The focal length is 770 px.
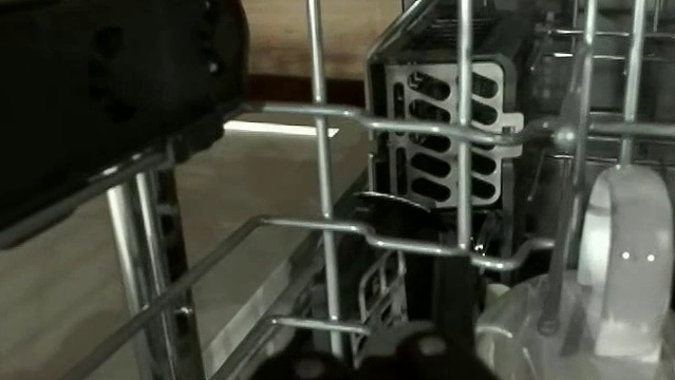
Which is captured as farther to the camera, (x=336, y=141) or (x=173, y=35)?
(x=336, y=141)

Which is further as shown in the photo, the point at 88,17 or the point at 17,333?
the point at 17,333

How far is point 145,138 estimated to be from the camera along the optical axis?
0.218 metres

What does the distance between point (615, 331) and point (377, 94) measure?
292 mm

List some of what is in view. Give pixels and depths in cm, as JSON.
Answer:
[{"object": "black holder", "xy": [3, 109], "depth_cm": 17.3}]

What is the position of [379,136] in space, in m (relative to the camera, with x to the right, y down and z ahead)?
(0.025, -0.031, 0.453)

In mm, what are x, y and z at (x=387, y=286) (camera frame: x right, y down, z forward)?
(30, 58, 465)

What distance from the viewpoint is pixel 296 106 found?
26.3 centimetres

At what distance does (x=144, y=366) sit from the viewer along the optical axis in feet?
0.849

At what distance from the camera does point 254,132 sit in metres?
0.760

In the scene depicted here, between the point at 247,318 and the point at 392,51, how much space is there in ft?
0.575

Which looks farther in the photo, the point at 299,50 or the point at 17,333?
the point at 299,50

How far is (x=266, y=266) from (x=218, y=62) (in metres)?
0.264

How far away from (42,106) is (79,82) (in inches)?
0.52

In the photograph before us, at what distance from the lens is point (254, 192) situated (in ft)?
2.049

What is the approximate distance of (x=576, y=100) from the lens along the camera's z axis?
0.758 ft

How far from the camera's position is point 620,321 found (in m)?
0.174

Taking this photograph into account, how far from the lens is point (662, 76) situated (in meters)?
0.607
